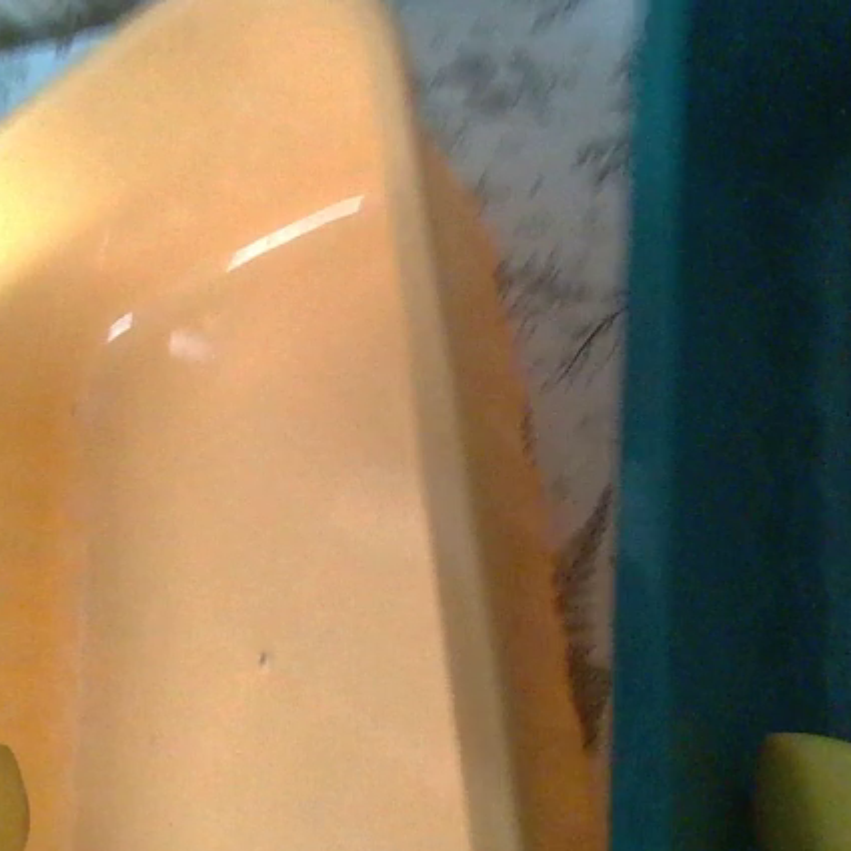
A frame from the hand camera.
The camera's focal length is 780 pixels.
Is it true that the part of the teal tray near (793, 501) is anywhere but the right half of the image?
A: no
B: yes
A

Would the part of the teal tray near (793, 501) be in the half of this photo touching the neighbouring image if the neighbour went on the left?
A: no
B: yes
A

